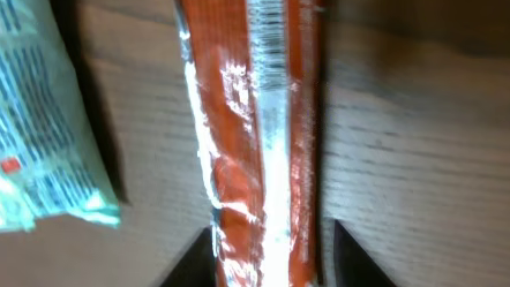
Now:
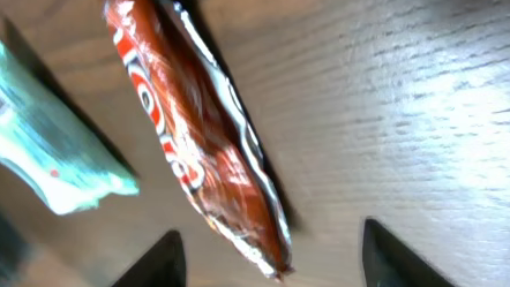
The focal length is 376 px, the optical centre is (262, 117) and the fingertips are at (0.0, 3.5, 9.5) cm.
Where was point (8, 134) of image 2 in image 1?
out of view
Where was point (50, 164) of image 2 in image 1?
[11, 146]
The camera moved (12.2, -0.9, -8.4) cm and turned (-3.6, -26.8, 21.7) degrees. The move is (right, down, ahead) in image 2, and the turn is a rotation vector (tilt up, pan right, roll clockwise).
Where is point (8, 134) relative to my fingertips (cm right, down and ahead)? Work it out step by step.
Same point in image 1: out of view, so can't triangulate
Depth ≈ 23.0 cm
Right of the camera ≈ -15.7 cm
Down from the camera ≈ 1.1 cm
Offset = (right, down, depth) - fingertips = (-15.7, 1.1, 23.0) - (0.0, 3.5, 9.5) = (-15.7, -2.4, 13.5) cm
Would closing now pinch that exact spot? no
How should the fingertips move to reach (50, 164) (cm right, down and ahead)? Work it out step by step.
Same point in image 1: (11, 146)
Lens distortion: small
Without the rotation = (11, 146) rotated by (3.6, 26.8, -21.7) degrees = (232, 166)
Disparity in x = 232 - 50 = 182 px
Pixels from centre = 232 - 262 = -30 px
Depth = (focal length * move right - pixels from centre * move ahead) / disparity = (376 * 12.2 - (-30) * (-8.4)) / 182 = (4587.2 - 252) / 182 = 4335.2 / 182 = 23.8 cm
Right of the camera ≈ -13.6 cm
Down from the camera ≈ 3.0 cm
Offset = (right, down, depth) - fingertips = (-13.6, 3.0, 23.8) - (0.0, 3.5, 9.5) = (-13.6, -0.5, 14.3) cm
Would closing now pinch that exact spot? no
